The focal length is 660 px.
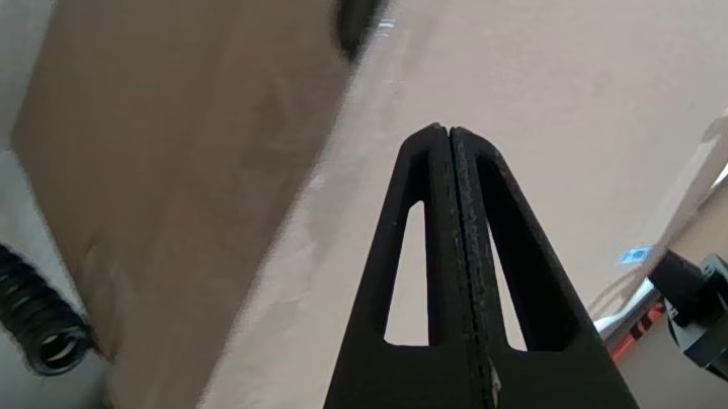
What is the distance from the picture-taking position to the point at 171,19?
0.188 metres

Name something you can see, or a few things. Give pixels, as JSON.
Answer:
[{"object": "lid", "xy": [602, 8]}]

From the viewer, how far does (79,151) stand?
0.232m

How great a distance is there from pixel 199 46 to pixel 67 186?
9.4 cm

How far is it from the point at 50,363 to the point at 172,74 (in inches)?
6.17

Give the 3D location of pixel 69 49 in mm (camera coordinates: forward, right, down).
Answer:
(243, -108, -58)

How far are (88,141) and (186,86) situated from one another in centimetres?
6.6

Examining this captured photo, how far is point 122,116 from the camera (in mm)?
211

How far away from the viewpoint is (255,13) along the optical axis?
0.155 metres

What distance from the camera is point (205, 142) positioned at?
172 mm

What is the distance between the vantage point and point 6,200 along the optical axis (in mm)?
300

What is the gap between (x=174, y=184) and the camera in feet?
0.602

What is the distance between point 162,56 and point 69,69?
0.070m

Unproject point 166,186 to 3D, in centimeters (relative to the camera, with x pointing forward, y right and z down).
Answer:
(18.6, -5.5, -0.5)

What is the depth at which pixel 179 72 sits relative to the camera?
0.185m
